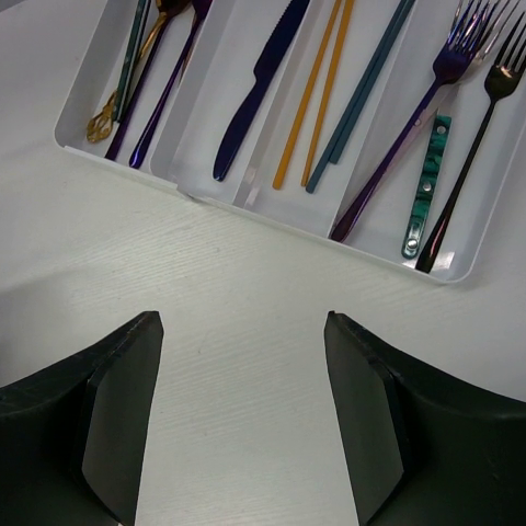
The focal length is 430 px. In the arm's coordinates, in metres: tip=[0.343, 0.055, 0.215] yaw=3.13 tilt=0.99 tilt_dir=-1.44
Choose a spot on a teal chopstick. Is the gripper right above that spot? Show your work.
Teal chopstick: pixel (333, 152)
Spot straight below the gripper: (302, 315)
Offset right in the picture ≈ 0.029 m
Offset up in the picture ≈ 0.133 m
Picture right, in the arm's axes = (cos(yaw), sin(yaw)) = (cos(3.13), sin(3.13)) = (-1.000, 0.012)
Picture up, in the arm's axes = (-sin(yaw), cos(yaw)) = (-0.012, -1.000)
Move = offset right × picture right + offset up × picture up = 0.029 × (-1.000, 0.012) + 0.133 × (-0.012, -1.000) = (-0.031, -0.133) m
Target = tip + move = (0.343, 0.055) + (-0.031, -0.133) = (0.312, -0.078) m
Distance to move = √((-0.031)² + (-0.133)²) = 0.137 m
Lined up (within 0.02 m)? 0.137 ≥ 0.02, so no
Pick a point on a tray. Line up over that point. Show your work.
Tray: pixel (218, 79)
Spot straight below the gripper: (302, 315)
Offset right in the picture ≈ -0.070 m
Offset up in the picture ≈ 0.213 m
Picture right, in the arm's axes = (cos(yaw), sin(yaw)) = (cos(3.13), sin(3.13)) = (-1.000, 0.012)
Picture up, in the arm's axes = (-sin(yaw), cos(yaw)) = (-0.012, -1.000)
Move = offset right × picture right + offset up × picture up = -0.070 × (-1.000, 0.012) + 0.213 × (-0.012, -1.000) = (0.067, -0.214) m
Target = tip + move = (0.343, 0.055) + (0.067, -0.214) = (0.410, -0.159) m
Distance to move = √(0.067² + (-0.214)²) = 0.224 m
Lined up before moving (within 0.02 m)? 0.224 ≥ 0.02, so no
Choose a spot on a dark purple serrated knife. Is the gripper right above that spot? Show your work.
Dark purple serrated knife: pixel (282, 37)
Spot straight below the gripper: (302, 315)
Offset right in the picture ≈ -0.011 m
Offset up in the picture ≈ 0.243 m
Picture right, in the arm's axes = (cos(yaw), sin(yaw)) = (cos(3.13), sin(3.13)) = (-1.000, 0.012)
Picture up, in the arm's axes = (-sin(yaw), cos(yaw)) = (-0.012, -1.000)
Move = offset right × picture right + offset up × picture up = -0.011 × (-1.000, 0.012) + 0.243 × (-0.012, -1.000) = (0.008, -0.243) m
Target = tip + move = (0.343, 0.055) + (0.008, -0.243) = (0.351, -0.188) m
Distance to move = √(0.008² + (-0.243)²) = 0.243 m
Lined up (within 0.02 m)? 0.243 ≥ 0.02, so no
